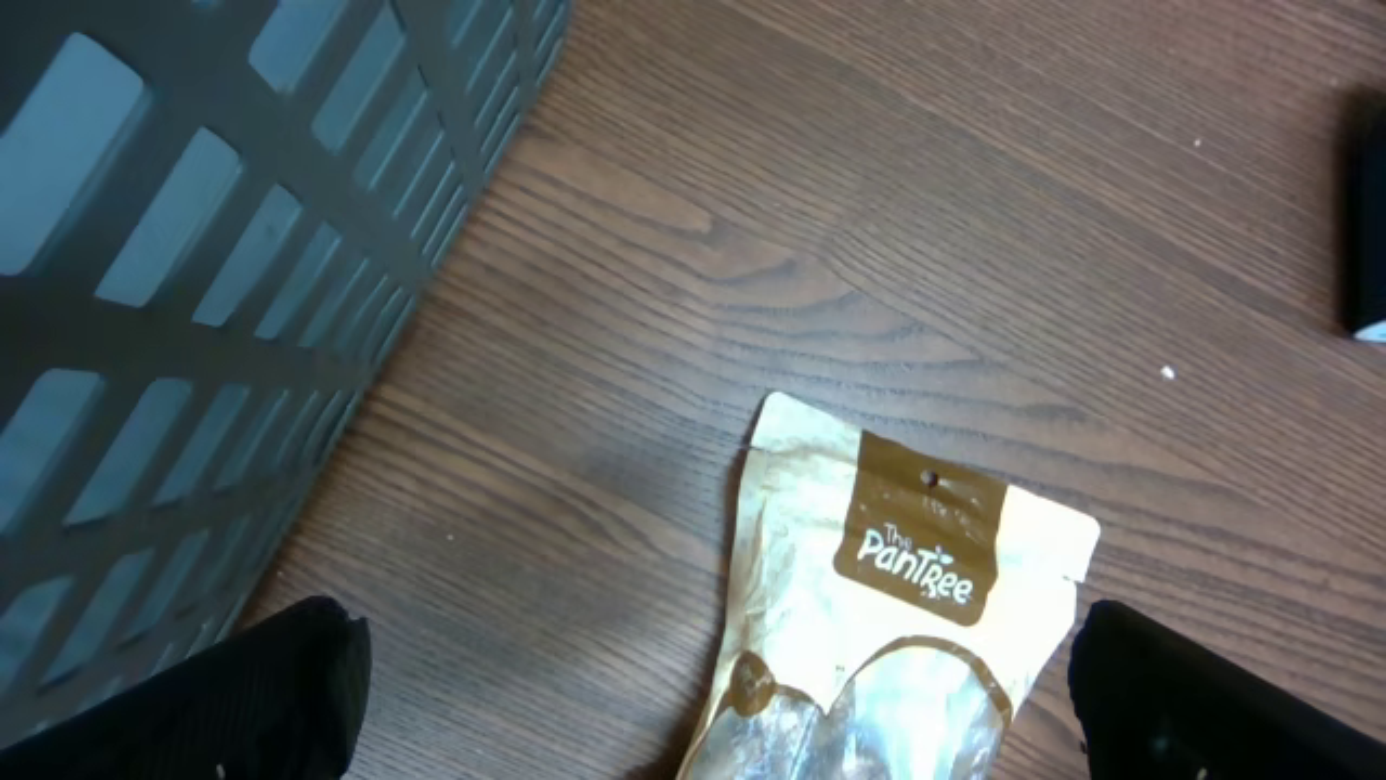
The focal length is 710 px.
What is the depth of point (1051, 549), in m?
0.30
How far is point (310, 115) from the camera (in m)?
0.12
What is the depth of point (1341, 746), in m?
0.06
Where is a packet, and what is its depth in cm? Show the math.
Pixel: (912, 564)
Opposite edges: (731, 586), (1034, 679)
Apparent span = sqrt((1034 - 731)^2 + (679 - 586)^2) = 317 px
Physical span: about 13.2 cm
Depth = focal length * physical span / apparent span = 710 * 13.2 / 317 = 29.6 cm
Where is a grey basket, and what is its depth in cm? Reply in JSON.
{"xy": [252, 141], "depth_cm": 11.2}
